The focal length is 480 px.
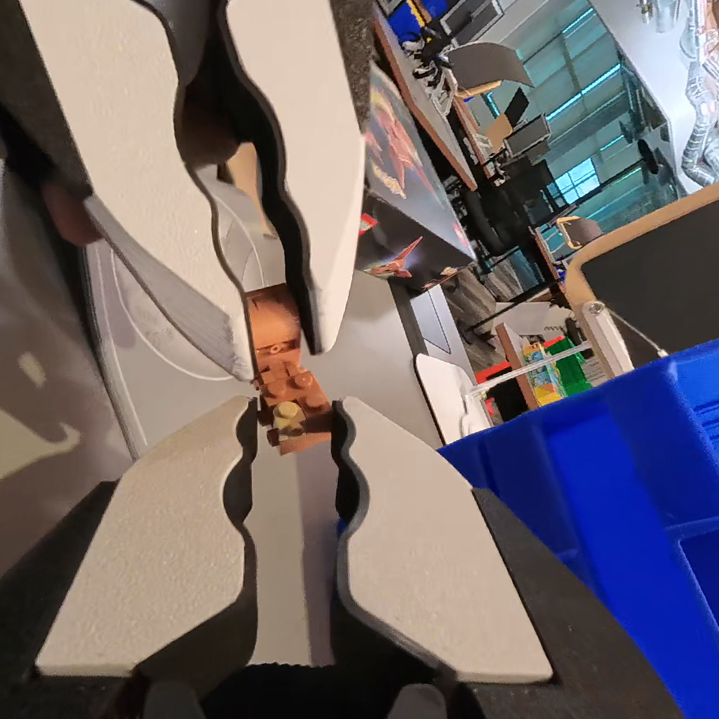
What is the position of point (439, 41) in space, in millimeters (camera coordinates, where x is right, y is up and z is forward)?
(372, 1552, 2797)

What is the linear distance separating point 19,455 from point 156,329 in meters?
0.098

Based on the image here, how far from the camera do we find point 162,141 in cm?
11.2

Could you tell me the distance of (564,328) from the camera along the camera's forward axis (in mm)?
5383

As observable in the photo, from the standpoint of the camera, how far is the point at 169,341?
24.2cm

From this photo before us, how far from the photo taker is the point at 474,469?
227 millimetres

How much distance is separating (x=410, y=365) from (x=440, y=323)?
17.6cm

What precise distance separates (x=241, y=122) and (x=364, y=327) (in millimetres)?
326

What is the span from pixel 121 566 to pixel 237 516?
2.9 cm

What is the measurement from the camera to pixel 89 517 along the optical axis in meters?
0.076

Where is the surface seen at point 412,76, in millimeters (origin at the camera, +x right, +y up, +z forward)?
(220, 1294, 2572)

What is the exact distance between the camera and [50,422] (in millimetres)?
169

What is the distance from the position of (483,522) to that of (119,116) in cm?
11.2

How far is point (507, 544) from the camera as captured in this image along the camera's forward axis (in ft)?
0.272

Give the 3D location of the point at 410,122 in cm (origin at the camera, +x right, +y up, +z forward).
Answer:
(5.5, 27.8, 65.5)

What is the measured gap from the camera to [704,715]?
0.149 meters

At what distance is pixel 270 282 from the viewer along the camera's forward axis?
35.1cm
